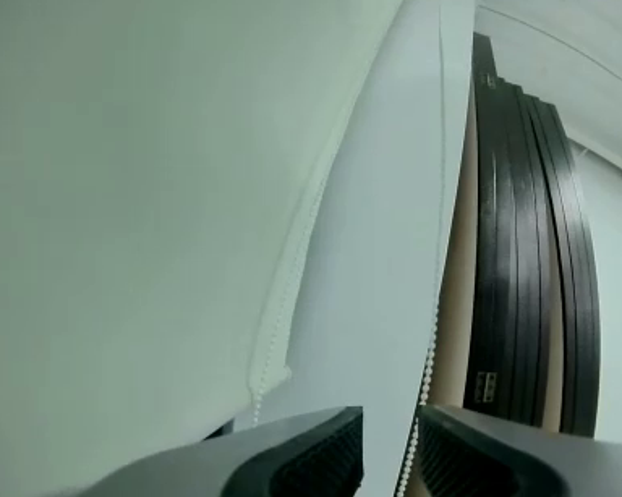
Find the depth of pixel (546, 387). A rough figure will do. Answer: 32 centimeters
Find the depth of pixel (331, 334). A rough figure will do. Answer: 31 centimeters
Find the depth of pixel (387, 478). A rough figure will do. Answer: 24 centimeters
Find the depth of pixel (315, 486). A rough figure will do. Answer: 7 centimeters
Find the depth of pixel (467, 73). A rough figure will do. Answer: 39 centimeters
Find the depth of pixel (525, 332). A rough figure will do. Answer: 37 centimeters
